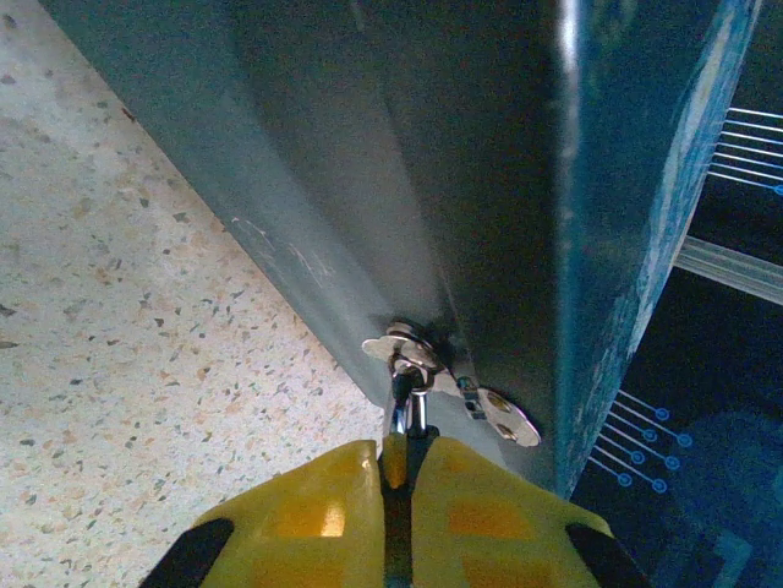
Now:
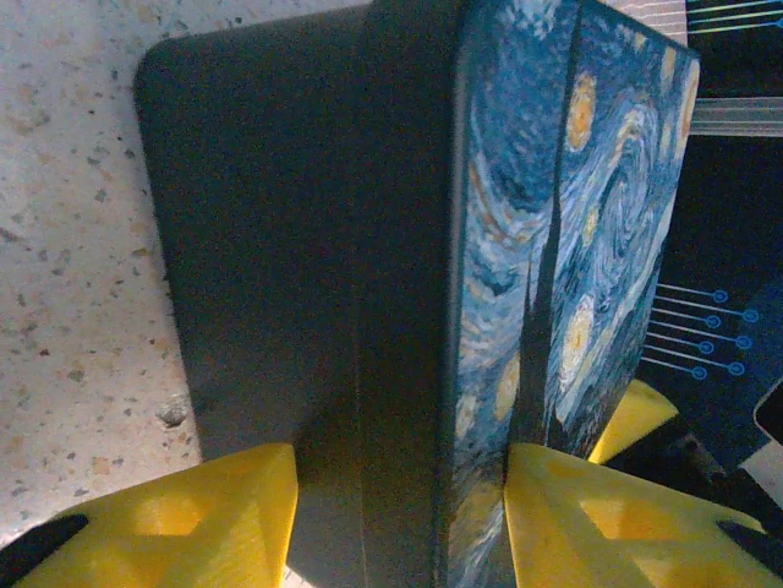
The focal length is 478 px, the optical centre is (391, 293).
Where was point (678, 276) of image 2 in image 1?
[633, 385]
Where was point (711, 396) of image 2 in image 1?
[630, 505]
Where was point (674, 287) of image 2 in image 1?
[627, 394]
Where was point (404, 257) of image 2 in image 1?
out of view
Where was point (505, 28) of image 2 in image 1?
out of view
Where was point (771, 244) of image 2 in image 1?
[719, 382]
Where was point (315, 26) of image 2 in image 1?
out of view
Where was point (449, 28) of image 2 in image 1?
out of view
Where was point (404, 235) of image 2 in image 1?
out of view
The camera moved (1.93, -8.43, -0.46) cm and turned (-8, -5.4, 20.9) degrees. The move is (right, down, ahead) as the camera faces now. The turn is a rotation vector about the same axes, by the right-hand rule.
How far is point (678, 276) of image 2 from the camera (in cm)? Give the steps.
Same point in image 1: (633, 385)
Lens distortion: small
With the camera's turn undone = (633, 385) rotated by (8, 5.4, -20.9) degrees = (697, 217)
Shift in y = 217 - 276 = -59 px
Pixels from centre = 217 - 293 = -76 px
Depth = (focal length * move down - pixels from centre * move ahead) / shift = (478 * (-8.43) - (-76) * (-0.46)) / (-59) = (-4029.54 - 34.96) / (-59) = -4064.5 / (-59) = 68.9 cm
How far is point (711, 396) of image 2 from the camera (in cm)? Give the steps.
Same point in image 1: (630, 505)
Lens distortion: small
With the camera's turn undone = (630, 505) rotated by (8, 5.4, -20.9) degrees = (728, 333)
Shift in y = 333 - 396 = -63 px
Pixels from centre = 333 - 293 = 40 px
Depth = (focal length * move down - pixels from centre * move ahead) / shift = (478 * (-8.43) - 40 * (-0.46)) / (-63) = (-4029.54 - (-18.4)) / (-63) = -4011.14 / (-63) = 63.7 cm
